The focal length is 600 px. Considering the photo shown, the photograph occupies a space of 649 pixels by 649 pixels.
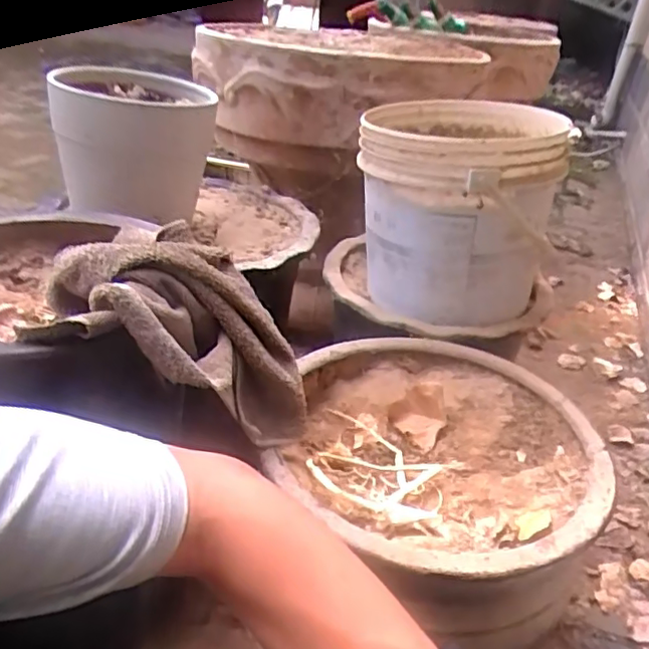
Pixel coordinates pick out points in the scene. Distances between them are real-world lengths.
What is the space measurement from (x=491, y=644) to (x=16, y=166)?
6.604ft

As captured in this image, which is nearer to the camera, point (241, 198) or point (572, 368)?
point (241, 198)

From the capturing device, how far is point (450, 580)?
44.7cm

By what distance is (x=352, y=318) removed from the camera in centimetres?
120.9

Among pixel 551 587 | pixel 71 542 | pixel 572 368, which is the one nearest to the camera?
pixel 71 542

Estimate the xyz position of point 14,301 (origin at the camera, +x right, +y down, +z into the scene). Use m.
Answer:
(-0.293, -0.021, 0.570)

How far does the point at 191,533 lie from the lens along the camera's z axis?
0.308 metres

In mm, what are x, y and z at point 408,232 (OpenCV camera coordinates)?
(97, -106, 695)

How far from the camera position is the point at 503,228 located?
26.54 inches

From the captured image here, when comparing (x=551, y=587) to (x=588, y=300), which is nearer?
(x=551, y=587)

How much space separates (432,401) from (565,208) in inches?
75.90

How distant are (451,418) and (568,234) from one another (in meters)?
1.514

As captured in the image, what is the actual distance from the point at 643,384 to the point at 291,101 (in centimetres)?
89.6

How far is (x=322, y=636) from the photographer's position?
29.5 centimetres

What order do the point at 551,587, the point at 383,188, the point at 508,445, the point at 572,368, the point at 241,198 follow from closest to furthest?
the point at 551,587 < the point at 508,445 < the point at 383,188 < the point at 241,198 < the point at 572,368

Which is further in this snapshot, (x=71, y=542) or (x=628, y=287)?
(x=628, y=287)

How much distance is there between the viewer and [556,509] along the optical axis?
0.518 meters

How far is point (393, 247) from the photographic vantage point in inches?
28.82

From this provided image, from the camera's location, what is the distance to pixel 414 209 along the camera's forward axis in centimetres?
65.8

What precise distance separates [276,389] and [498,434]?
0.244 meters

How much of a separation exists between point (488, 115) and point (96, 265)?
0.520 meters

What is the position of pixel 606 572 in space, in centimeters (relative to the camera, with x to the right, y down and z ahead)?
(39.8, 35.0, 85.2)

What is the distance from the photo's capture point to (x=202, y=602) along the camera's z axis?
76.9 centimetres
